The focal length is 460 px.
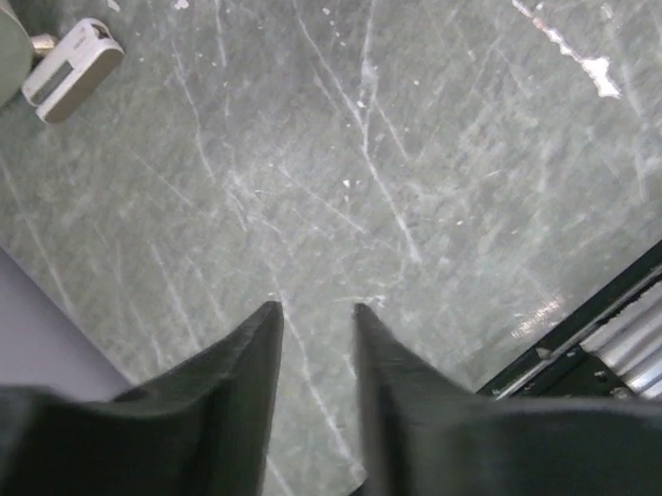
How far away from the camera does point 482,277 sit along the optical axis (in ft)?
1.256

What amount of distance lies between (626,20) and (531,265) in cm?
19.5

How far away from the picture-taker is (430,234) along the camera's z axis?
1.274 feet

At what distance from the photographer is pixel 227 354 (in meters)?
0.103

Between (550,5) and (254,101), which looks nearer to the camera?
(550,5)

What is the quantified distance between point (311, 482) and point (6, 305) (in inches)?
14.58

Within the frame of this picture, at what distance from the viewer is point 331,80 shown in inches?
15.39

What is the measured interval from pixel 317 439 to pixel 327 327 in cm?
11.6

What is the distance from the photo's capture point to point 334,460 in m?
0.439

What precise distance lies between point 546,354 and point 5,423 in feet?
1.354

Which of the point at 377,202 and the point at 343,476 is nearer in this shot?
the point at 377,202

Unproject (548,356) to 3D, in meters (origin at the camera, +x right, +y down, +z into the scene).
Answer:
(0.186, 0.093, 0.382)

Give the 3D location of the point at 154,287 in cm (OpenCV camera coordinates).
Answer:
(-17.8, 4.1, 45.9)

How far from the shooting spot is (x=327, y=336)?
42.3 cm

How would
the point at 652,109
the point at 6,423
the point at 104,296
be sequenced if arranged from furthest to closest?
1. the point at 104,296
2. the point at 652,109
3. the point at 6,423

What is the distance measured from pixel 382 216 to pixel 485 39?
0.530ft

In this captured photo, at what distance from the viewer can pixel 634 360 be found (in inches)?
14.26

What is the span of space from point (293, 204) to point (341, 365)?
15.6 cm

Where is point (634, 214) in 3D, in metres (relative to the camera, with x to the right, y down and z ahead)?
(0.237, -0.026, 0.350)

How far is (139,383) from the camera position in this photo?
48.0 centimetres

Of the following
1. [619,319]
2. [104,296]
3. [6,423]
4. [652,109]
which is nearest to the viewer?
[6,423]

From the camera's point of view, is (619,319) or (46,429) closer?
(46,429)

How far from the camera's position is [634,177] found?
34.6 centimetres
